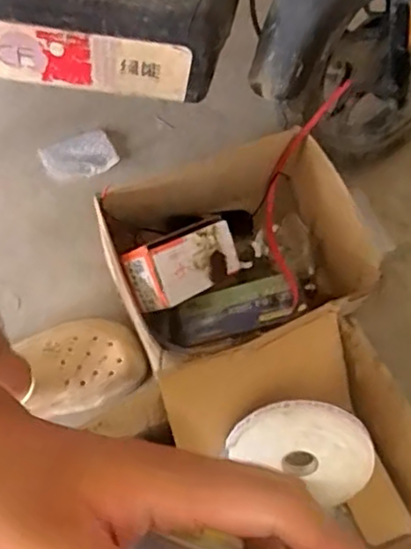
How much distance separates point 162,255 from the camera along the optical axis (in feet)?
2.565

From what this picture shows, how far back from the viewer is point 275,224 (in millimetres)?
1013

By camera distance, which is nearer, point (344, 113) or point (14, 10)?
point (14, 10)

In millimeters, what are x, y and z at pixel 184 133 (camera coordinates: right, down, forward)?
(-39, -252, 1107)

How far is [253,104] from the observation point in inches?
46.25

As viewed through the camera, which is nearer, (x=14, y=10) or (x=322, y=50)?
(x=14, y=10)

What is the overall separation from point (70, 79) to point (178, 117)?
30.8 centimetres

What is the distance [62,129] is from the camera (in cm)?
111.1

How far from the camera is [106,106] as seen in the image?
1.118 m

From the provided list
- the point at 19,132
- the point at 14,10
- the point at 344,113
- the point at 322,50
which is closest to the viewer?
the point at 14,10

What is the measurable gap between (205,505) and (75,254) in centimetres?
81.0

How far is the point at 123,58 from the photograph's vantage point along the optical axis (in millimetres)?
810

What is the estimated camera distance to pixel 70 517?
0.626ft

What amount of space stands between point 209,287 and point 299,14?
1.266 ft

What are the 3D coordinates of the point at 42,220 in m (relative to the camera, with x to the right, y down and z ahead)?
(-0.266, -0.087, 0.988)

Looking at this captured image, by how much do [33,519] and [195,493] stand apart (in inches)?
2.08

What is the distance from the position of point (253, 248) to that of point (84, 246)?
0.271 metres

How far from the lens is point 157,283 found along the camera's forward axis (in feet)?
2.568

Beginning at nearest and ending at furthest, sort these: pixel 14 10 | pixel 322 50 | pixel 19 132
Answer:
pixel 14 10 → pixel 322 50 → pixel 19 132

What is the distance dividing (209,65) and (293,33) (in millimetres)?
127

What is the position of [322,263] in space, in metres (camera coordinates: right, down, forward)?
(0.189, -0.018, 1.006)

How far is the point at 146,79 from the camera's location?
833 mm

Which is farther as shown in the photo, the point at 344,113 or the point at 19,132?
the point at 19,132
